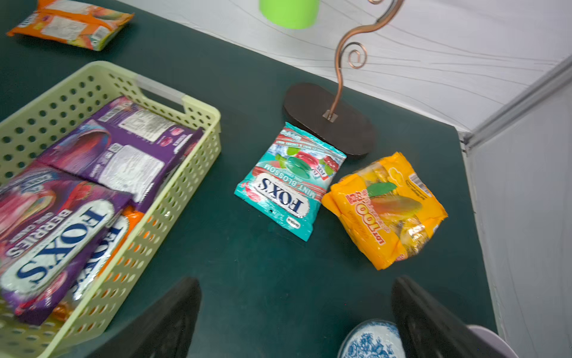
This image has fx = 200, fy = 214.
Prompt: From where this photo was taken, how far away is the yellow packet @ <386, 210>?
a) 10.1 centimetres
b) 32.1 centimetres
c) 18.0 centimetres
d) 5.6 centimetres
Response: b)

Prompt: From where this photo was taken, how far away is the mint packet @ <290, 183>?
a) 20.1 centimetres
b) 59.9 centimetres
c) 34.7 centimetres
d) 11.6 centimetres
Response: c)

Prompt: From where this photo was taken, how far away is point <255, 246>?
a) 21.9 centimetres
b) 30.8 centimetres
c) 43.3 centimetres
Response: b)

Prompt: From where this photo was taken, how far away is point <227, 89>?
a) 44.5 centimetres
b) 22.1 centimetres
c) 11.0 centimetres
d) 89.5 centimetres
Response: a)

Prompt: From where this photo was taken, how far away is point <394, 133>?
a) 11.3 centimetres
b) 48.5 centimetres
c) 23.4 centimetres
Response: b)

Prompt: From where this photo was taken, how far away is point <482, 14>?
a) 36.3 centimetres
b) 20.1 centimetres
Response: a)

